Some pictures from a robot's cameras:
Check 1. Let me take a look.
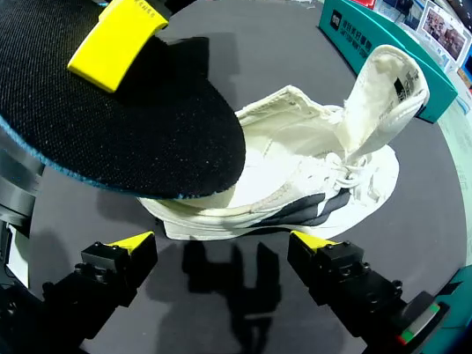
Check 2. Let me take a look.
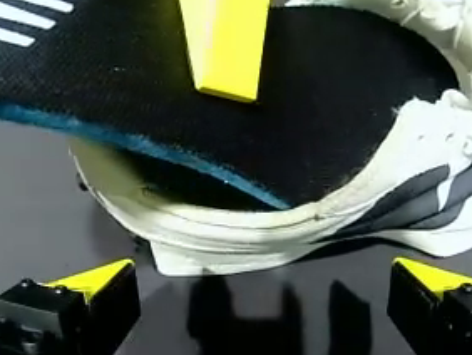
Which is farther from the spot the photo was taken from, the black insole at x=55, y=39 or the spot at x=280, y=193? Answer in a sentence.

The spot at x=280, y=193 is further away.

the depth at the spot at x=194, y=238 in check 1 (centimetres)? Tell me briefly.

Maybe 17.6cm.

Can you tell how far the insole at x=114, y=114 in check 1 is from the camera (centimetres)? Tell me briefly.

4.8cm or so.

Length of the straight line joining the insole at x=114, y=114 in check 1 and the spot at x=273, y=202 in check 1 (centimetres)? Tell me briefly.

Roughly 8.6cm.

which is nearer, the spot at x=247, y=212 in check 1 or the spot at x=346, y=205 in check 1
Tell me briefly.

Closer: the spot at x=247, y=212 in check 1

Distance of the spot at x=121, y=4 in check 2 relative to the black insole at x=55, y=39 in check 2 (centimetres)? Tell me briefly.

~2.2cm

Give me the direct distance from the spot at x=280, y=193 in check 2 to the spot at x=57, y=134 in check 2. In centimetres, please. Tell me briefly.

Close to 19.9cm.

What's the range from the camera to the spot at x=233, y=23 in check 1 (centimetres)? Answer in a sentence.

The depth is 38.9cm.

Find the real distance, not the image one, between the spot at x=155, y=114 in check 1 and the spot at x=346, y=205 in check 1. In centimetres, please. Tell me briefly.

Estimated: 15.9cm.

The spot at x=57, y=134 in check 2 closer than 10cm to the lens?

No

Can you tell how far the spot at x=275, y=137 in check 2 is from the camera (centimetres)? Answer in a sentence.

The depth is 10.1cm.

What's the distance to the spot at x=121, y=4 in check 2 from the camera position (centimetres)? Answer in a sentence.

I'd say 7.3cm.

